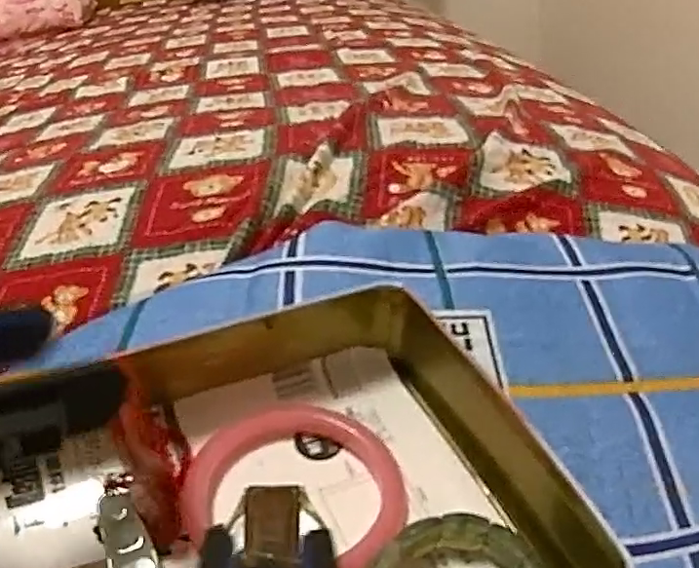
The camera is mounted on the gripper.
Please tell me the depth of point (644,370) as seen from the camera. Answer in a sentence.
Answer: From the lens, point (644,370) is about 25.2 cm away.
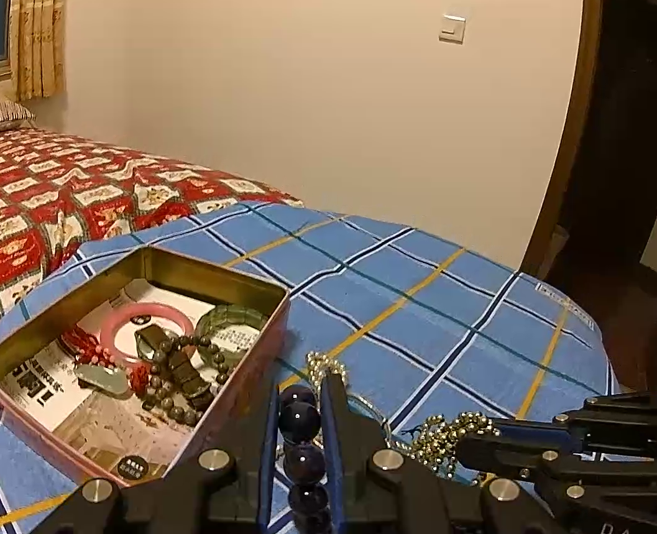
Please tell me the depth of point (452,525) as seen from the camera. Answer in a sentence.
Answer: From the lens, point (452,525) is about 6.3 cm away.
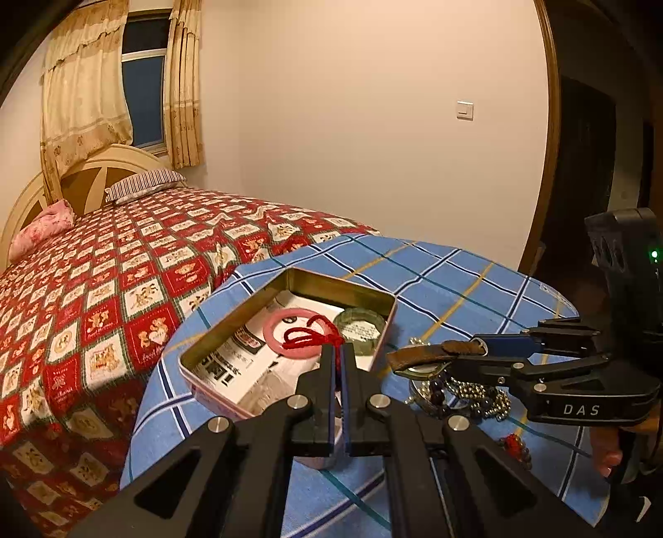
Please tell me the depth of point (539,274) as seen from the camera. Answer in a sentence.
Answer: From the lens, point (539,274) is about 148.6 cm away.
